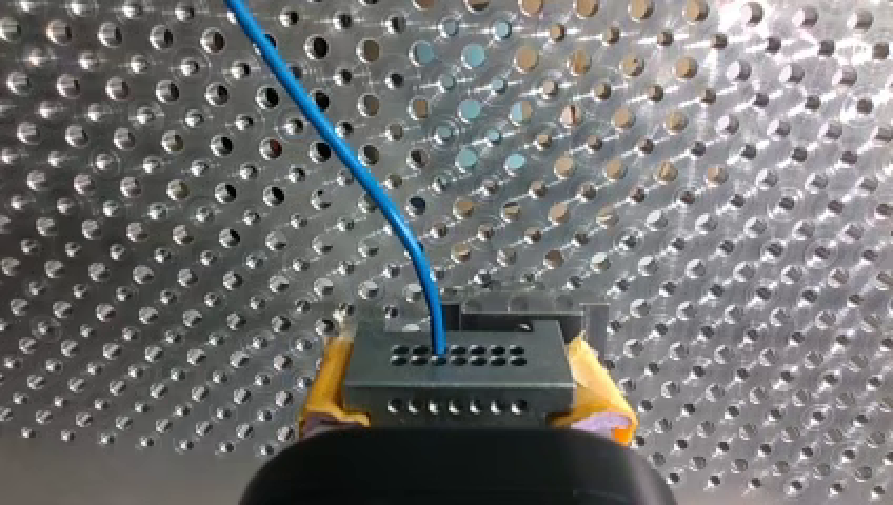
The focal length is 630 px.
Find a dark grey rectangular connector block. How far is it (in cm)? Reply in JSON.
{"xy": [500, 381], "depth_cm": 11.6}
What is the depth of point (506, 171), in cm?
29.6
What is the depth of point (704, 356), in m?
0.328
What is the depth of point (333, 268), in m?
0.317
